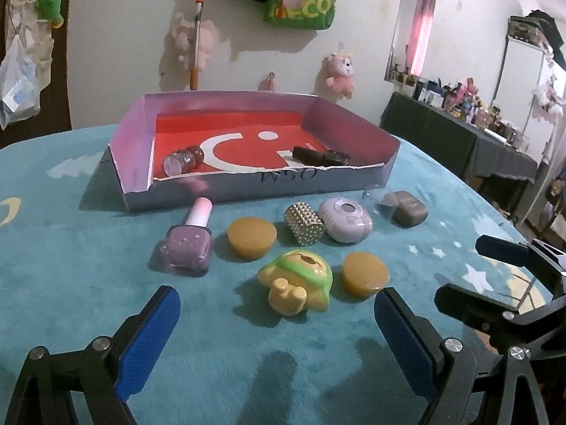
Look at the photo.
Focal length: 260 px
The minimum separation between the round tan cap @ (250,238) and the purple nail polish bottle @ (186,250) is 0.5 inches.
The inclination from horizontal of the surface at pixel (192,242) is 4 deg.
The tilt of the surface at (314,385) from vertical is 90 deg.
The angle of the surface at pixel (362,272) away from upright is 88 deg.
